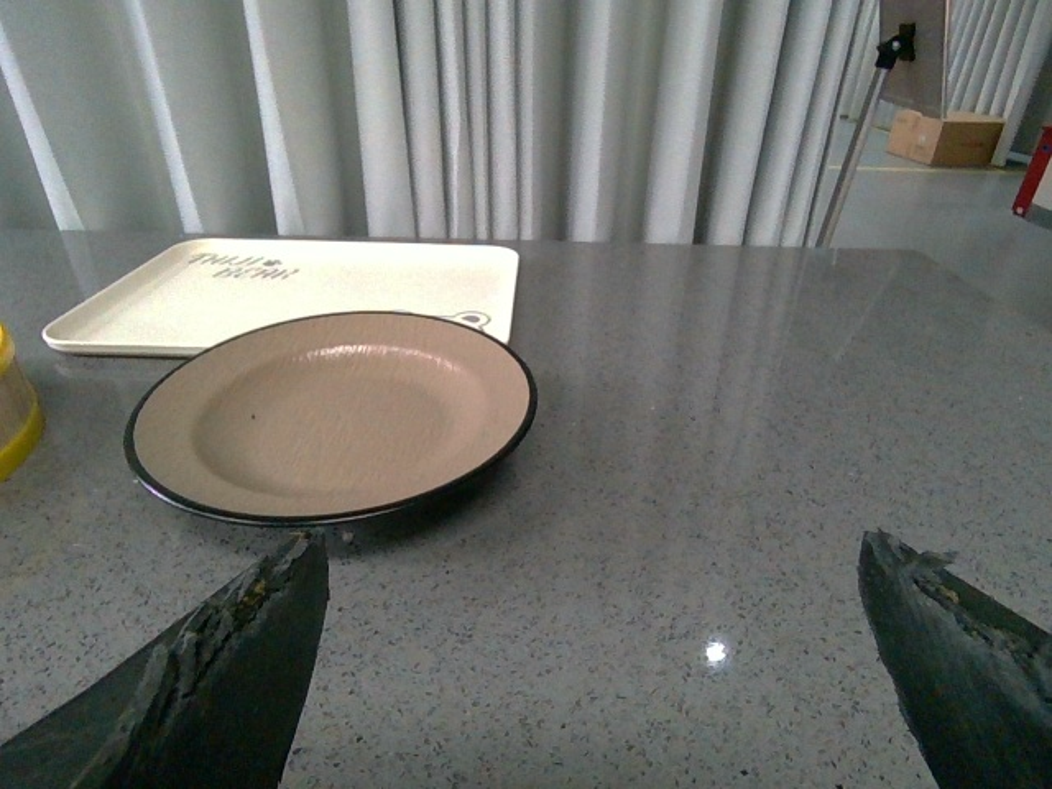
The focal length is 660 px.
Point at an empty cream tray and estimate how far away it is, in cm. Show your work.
Position in the image: (281, 288)
Edge pixels: (81, 303), (516, 283)
Size in pixels = √((516 − 81)² + (303 − 283)²) = 435 px
True size ≈ 39.5 cm
Depth = focal length × true size ÷ size in pixels = 660 × 39.5 ÷ 435 = 59.9 cm
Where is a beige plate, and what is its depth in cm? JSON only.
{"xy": [331, 416], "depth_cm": 41.7}
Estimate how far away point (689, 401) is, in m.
0.477
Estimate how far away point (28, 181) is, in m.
0.802
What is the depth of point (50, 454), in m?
0.406
